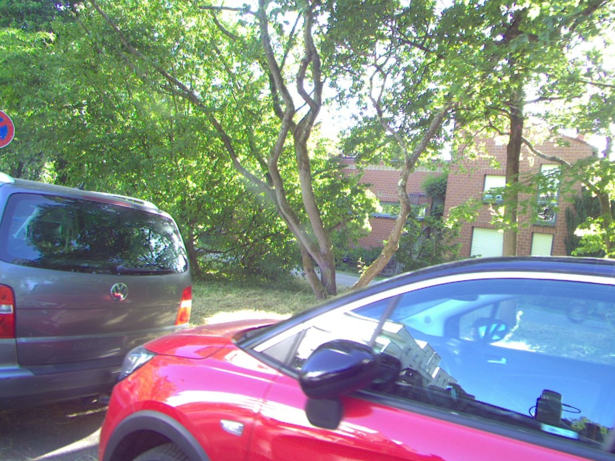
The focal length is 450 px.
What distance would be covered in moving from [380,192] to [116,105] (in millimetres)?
16388

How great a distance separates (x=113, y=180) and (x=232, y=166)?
223 cm

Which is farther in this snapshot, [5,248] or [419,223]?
[419,223]

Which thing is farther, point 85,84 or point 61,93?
point 85,84

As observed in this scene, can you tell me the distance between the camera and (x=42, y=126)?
7.91 meters

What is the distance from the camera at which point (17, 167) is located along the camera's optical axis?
10322 mm

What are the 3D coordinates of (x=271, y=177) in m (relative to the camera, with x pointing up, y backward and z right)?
(1.10, -9.80, -0.72)

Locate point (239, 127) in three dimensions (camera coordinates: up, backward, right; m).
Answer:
(1.99, -9.26, -1.32)

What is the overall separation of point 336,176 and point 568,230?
11.7 m

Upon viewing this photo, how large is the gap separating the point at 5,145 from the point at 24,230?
5731 mm

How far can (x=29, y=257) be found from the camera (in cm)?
284

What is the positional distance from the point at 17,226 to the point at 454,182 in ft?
62.1

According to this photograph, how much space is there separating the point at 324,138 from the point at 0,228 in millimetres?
12401

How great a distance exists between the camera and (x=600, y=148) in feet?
14.2

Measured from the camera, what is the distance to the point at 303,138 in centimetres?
843

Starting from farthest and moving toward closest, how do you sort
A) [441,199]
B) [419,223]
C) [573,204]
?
[441,199] → [419,223] → [573,204]

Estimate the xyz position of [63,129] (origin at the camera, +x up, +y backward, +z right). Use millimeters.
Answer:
(1685, -8385, -4201)

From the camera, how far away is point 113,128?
28.8ft

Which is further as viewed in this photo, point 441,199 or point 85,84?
point 441,199

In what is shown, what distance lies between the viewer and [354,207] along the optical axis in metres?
9.27

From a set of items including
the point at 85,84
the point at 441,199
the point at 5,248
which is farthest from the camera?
the point at 441,199

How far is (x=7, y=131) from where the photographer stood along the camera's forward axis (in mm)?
7577

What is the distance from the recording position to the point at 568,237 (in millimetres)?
16730
